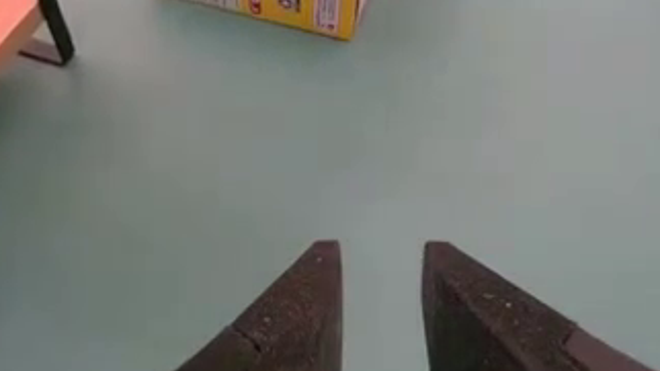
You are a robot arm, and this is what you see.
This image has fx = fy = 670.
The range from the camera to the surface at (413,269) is 29 centimeters.
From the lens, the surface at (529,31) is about 38 centimeters away.
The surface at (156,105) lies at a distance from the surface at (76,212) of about 7 centimeters.
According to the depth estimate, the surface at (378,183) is 32 centimeters from the camera.
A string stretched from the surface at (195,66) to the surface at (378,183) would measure 12 centimeters.
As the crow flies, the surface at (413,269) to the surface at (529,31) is 17 centimeters.
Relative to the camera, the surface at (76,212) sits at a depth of 30 centimeters.
